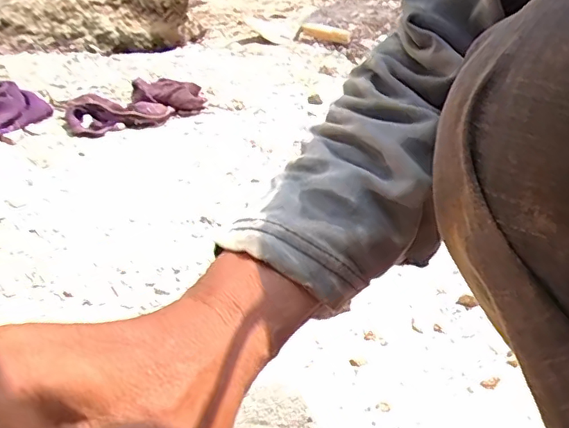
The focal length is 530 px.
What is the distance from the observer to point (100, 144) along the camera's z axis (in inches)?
32.92

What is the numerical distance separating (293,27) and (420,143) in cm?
138.8

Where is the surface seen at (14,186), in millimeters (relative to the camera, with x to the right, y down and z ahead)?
(-344, -35, 678)

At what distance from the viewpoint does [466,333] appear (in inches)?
21.55

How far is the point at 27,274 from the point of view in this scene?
54.5 centimetres

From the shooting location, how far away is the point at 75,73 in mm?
1177

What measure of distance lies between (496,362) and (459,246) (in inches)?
15.16

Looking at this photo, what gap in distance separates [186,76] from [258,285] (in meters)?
1.062

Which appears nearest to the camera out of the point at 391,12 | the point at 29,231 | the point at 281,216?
the point at 281,216

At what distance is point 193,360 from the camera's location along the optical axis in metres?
0.171

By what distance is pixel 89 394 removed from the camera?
5.96 inches

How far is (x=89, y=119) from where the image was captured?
0.870 meters

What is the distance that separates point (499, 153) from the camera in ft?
0.516

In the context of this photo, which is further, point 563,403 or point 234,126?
point 234,126

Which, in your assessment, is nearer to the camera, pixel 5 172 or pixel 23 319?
pixel 23 319

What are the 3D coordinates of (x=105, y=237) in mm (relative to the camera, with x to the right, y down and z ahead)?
(-212, 28, 630)

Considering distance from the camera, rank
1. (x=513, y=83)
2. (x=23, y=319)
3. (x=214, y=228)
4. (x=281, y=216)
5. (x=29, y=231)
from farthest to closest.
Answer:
(x=214, y=228) > (x=29, y=231) > (x=23, y=319) > (x=281, y=216) > (x=513, y=83)

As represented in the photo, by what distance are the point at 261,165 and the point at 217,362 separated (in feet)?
2.117

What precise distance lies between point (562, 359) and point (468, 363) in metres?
0.376

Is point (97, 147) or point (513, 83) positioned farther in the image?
point (97, 147)

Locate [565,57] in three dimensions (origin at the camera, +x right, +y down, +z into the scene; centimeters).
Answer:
(7.5, -4.2, 14.1)

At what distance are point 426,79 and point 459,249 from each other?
0.285 ft

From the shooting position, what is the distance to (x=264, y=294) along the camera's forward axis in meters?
0.203
